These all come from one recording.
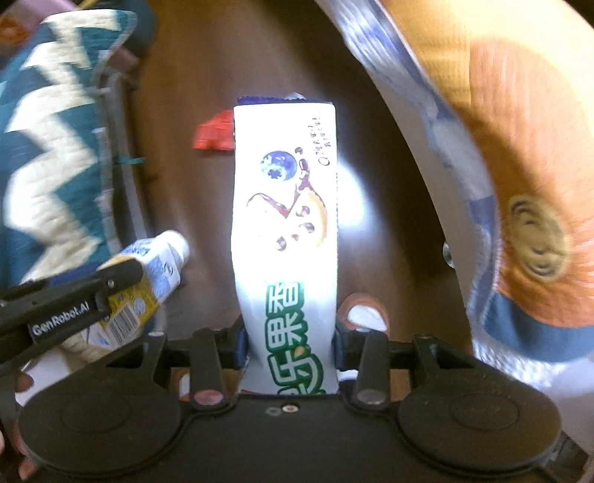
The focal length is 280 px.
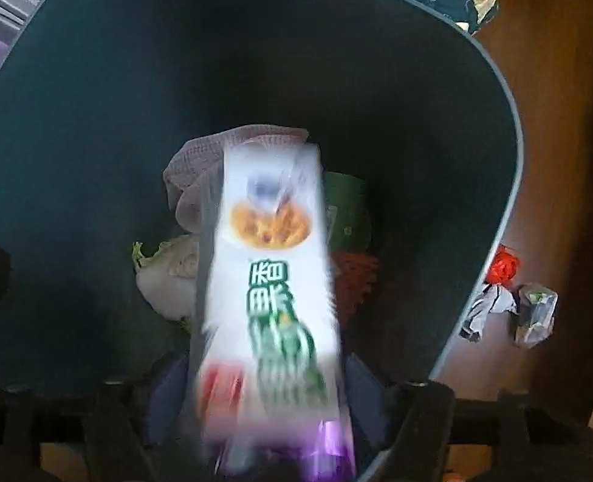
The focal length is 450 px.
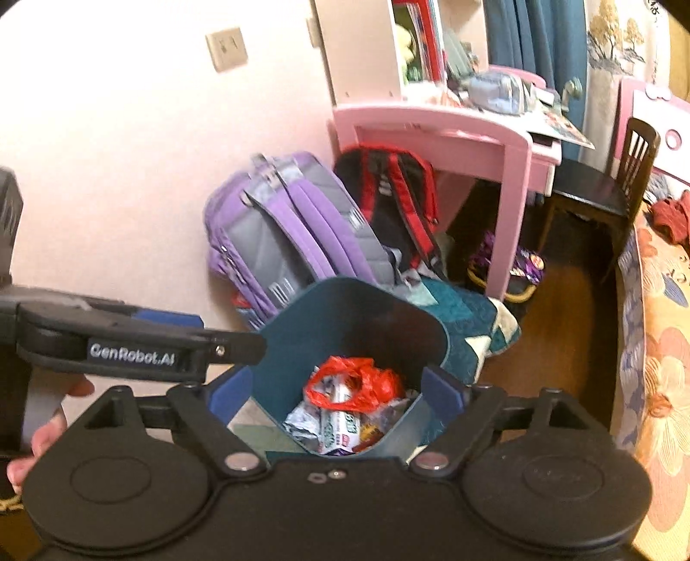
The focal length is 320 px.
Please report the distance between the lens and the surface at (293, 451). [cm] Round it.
Close to 56 cm.
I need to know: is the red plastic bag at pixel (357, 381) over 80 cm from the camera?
No.
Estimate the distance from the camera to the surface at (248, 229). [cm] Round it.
It's 55 cm away.
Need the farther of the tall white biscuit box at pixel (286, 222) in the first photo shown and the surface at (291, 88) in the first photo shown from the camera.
The surface at (291, 88) in the first photo shown is the more distant one.
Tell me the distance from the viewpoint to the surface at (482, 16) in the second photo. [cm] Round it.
Roughly 62 cm.
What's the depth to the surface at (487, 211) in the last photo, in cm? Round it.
About 157 cm.
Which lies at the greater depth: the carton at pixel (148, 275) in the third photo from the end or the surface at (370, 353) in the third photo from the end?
I think the carton at pixel (148, 275) in the third photo from the end.
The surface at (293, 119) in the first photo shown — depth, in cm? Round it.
About 11 cm.
